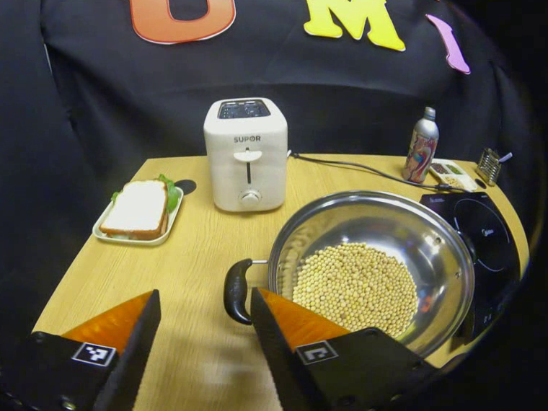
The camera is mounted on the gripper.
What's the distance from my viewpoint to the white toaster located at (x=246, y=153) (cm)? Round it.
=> ~28cm
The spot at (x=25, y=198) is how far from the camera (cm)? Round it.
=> ~29cm
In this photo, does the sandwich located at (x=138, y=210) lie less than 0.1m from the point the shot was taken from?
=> no
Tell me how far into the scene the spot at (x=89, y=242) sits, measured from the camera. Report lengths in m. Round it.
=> ~0.27m
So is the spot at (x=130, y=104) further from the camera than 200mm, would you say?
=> yes
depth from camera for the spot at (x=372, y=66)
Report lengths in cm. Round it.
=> ~48cm
